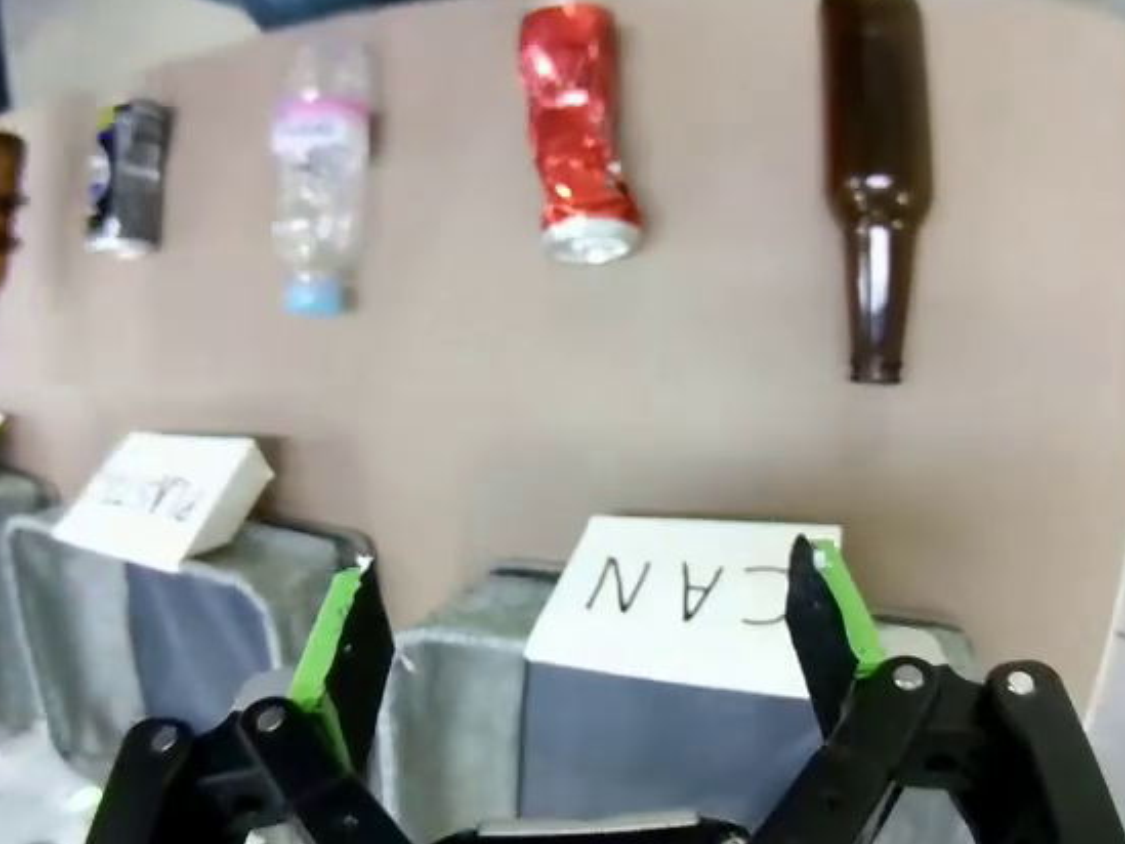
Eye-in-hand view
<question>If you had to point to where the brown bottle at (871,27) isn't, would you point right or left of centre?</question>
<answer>Left.</answer>
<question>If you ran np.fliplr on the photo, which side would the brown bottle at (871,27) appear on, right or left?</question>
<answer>Left.</answer>
